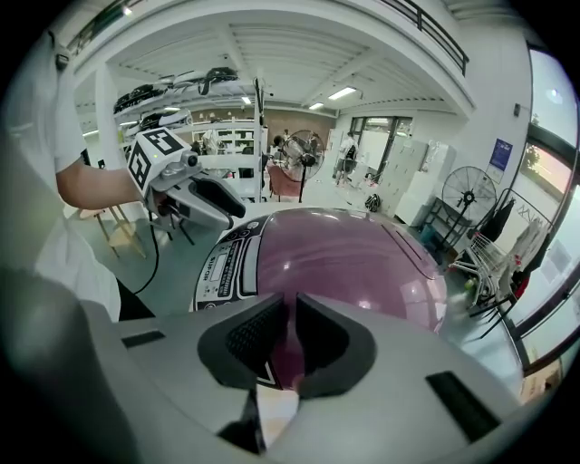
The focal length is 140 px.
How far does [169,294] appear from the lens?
97.0cm

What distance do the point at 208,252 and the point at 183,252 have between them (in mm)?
330

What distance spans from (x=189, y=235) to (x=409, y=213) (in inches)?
145.90

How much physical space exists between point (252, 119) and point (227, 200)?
6.606 meters

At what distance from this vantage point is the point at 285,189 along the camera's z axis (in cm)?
252.5

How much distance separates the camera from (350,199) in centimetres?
350.9

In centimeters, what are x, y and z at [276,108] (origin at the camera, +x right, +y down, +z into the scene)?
(-56.3, -488.3, 454.4)

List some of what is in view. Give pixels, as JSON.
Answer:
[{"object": "purple lid", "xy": [352, 257]}]

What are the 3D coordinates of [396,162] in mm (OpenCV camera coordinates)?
(2353, -1454, 2443)

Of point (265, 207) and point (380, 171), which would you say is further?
point (380, 171)

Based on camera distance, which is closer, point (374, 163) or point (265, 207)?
point (265, 207)

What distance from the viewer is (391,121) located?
2849mm

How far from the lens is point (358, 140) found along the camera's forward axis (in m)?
4.459

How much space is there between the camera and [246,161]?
1503 millimetres

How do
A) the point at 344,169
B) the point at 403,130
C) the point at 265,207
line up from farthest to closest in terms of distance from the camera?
1. the point at 344,169
2. the point at 403,130
3. the point at 265,207

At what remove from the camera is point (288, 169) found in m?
2.200

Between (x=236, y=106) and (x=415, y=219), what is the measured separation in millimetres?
7071

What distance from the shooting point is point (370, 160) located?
4.020 metres
